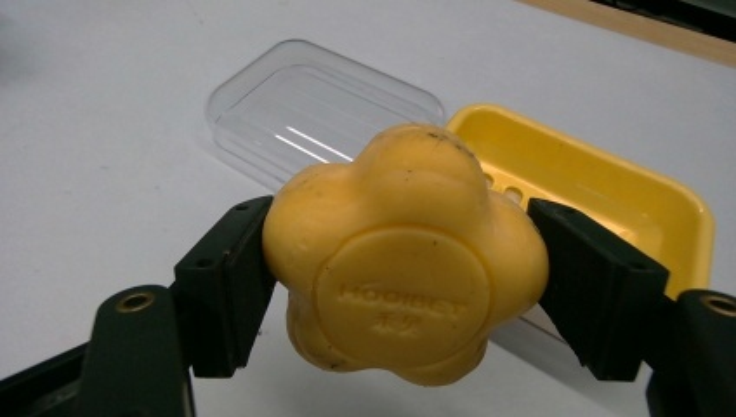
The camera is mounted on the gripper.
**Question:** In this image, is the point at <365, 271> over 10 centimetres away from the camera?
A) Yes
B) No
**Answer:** B

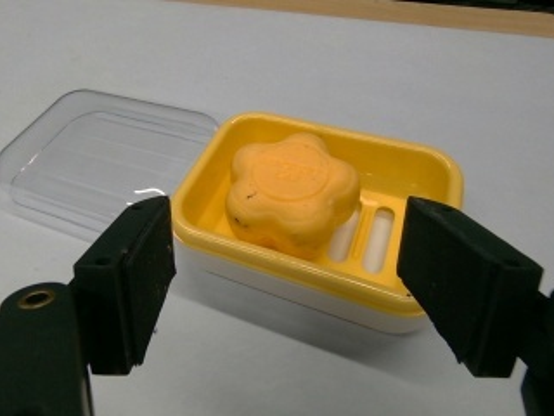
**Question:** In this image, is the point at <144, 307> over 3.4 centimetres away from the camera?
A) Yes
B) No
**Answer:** A

